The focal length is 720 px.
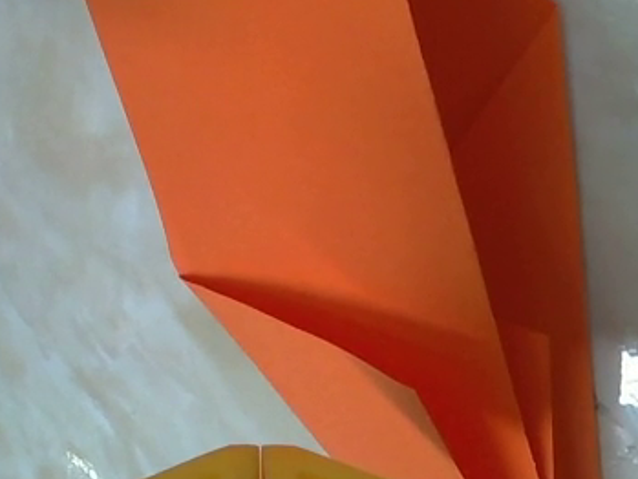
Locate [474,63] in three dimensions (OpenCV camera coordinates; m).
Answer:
(0.024, -0.028, 0.114)

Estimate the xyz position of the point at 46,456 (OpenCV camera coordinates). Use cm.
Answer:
(-9.2, 7.3, 23.7)

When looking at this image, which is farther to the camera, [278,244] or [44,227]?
[44,227]

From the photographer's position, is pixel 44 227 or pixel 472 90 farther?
pixel 44 227

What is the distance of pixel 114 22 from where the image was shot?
0.458 feet

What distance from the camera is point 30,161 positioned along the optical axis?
0.659 feet

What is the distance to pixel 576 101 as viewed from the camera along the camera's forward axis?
108mm

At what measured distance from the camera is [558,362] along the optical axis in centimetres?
11.8

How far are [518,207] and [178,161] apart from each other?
6.7cm

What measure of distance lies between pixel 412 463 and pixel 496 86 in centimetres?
6.6

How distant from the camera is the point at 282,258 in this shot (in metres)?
0.13

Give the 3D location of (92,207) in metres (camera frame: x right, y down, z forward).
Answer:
(-0.060, -0.009, 0.187)

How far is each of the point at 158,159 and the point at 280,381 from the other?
5.3 centimetres

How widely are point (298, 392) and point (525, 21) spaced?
0.271 feet

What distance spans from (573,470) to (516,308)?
2.7cm

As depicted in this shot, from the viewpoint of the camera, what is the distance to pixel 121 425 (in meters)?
0.20

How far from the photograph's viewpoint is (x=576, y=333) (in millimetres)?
115

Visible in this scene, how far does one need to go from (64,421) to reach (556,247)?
17.0cm

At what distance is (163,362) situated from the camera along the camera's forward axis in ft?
0.60

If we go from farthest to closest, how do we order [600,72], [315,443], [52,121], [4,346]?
[4,346]
[52,121]
[315,443]
[600,72]

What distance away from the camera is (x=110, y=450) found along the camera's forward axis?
0.694 feet

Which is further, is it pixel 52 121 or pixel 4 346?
pixel 4 346

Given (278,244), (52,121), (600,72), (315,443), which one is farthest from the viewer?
(52,121)
